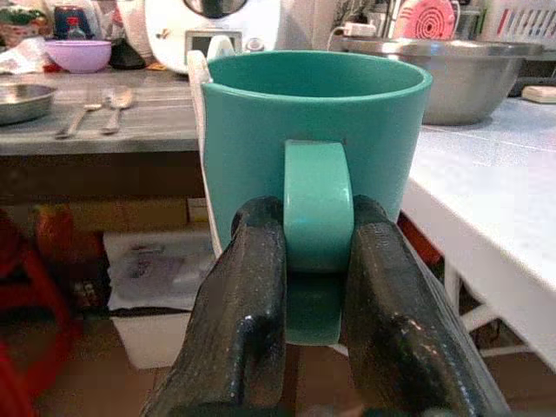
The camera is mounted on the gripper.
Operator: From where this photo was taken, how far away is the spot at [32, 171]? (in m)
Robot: 0.431 meters
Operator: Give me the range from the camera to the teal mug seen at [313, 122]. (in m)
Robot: 0.088 meters
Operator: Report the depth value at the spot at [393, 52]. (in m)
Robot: 0.455 meters
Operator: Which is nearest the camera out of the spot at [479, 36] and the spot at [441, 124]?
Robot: the spot at [441, 124]
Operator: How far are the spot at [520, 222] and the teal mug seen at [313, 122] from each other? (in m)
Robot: 0.239 meters
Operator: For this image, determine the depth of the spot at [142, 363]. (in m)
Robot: 0.943 meters
